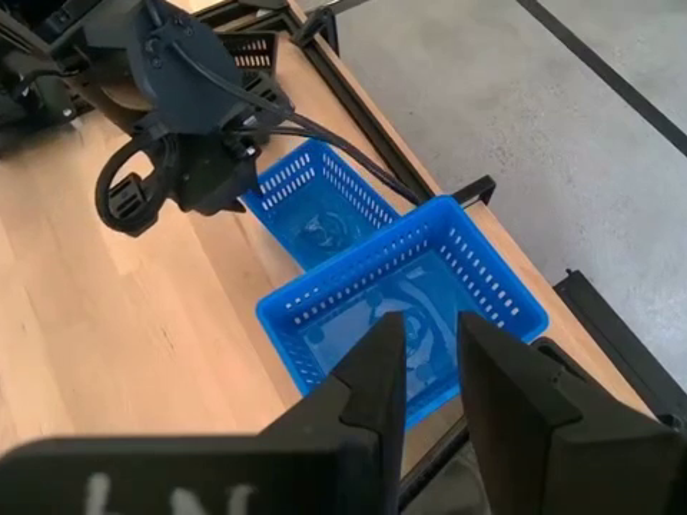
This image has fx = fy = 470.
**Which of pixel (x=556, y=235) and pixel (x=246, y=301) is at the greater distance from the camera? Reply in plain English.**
Between pixel (x=556, y=235) and pixel (x=246, y=301), the greater distance from the camera belongs to pixel (x=556, y=235).

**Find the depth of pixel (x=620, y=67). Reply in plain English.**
The distance from the camera to pixel (x=620, y=67) is 1.60 meters.

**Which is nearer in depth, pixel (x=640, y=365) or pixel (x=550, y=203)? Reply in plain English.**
Of pixel (x=640, y=365) and pixel (x=550, y=203), the camera is closer to pixel (x=640, y=365).

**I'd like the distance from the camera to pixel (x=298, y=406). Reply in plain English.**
The image puts pixel (x=298, y=406) at a depth of 0.06 meters.

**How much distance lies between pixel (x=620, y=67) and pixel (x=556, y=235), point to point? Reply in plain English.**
As the crow flies, pixel (x=620, y=67) to pixel (x=556, y=235) is 0.76 meters.

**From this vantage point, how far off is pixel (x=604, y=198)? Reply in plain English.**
Pixel (x=604, y=198) lies at roughly 1.41 meters from the camera.

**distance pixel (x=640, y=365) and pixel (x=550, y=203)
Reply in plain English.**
The distance from pixel (x=640, y=365) to pixel (x=550, y=203) is 0.72 meters.

